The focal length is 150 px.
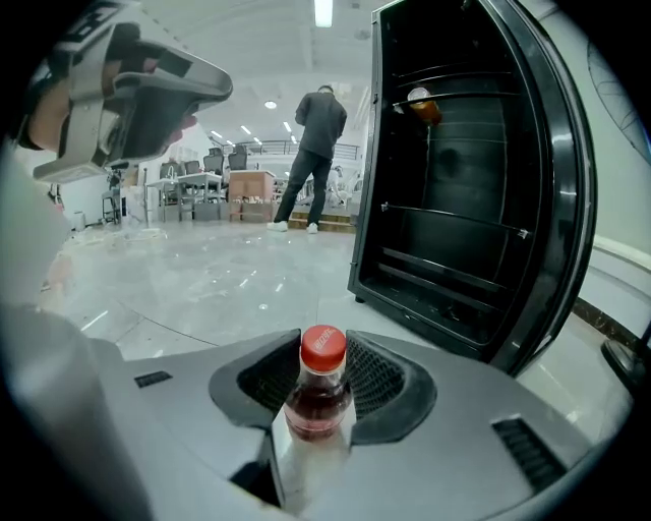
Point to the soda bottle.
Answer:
(317,405)

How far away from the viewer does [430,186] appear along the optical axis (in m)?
0.457

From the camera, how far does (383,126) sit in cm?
28.5

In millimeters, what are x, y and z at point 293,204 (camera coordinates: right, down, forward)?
(-317, -546, 1480)

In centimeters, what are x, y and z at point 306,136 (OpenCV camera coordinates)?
(-17.2, -115.1, 122.5)

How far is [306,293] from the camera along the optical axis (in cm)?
42.7

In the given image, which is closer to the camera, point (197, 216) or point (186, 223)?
point (186, 223)

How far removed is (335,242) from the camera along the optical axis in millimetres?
1210

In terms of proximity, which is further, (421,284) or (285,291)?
(285,291)

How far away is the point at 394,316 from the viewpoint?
0.323 m

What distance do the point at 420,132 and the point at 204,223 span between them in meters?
2.583

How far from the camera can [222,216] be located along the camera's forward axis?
7.986 ft

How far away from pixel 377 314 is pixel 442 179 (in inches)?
19.97

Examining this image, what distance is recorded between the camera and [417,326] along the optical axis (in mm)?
280

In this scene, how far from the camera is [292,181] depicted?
1.377m

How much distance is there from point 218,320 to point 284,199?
1.377 m

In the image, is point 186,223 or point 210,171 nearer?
point 186,223

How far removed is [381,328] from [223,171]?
12.231ft
